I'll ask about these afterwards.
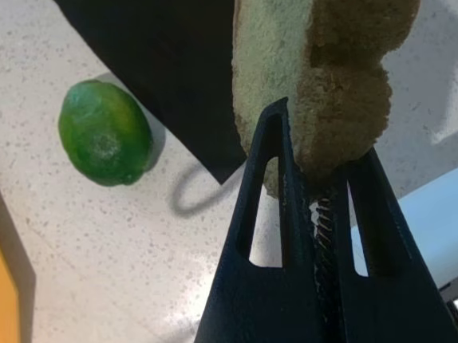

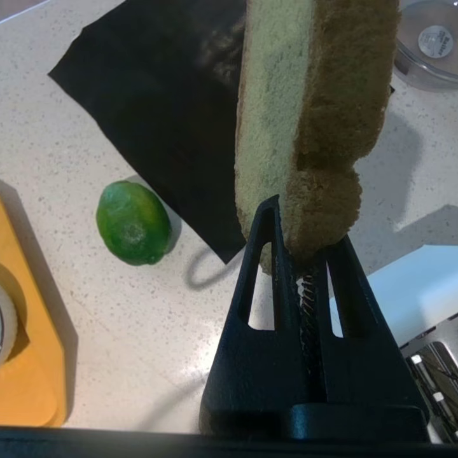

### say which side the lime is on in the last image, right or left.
left

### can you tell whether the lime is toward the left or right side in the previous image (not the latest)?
left

